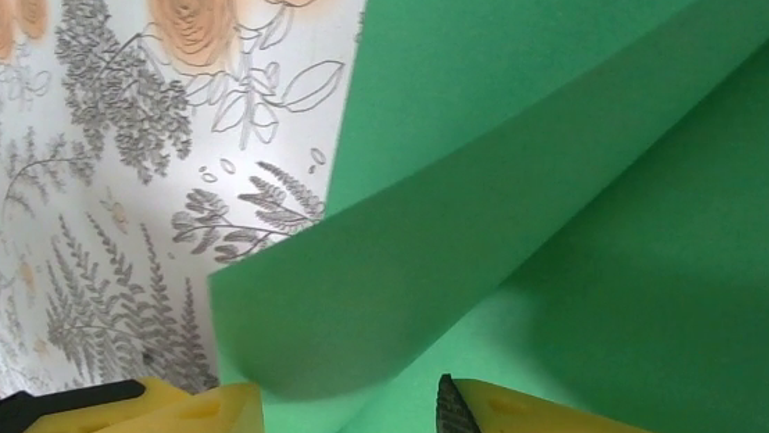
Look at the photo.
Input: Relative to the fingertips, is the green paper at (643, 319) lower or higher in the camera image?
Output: higher
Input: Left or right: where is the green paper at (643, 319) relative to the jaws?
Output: right
